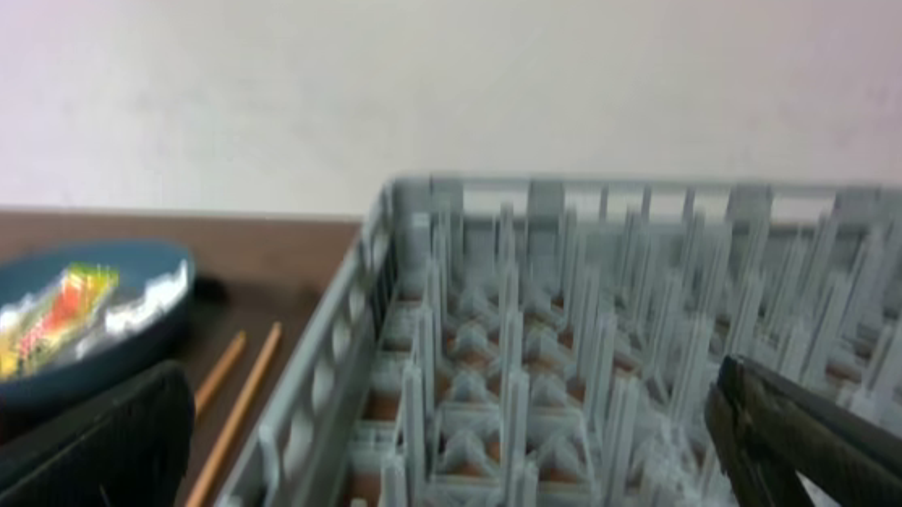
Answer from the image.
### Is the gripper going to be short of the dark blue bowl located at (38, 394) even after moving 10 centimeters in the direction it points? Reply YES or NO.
YES

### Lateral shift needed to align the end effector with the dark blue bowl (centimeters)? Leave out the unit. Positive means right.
-26.1

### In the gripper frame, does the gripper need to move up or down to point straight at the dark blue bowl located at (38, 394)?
down

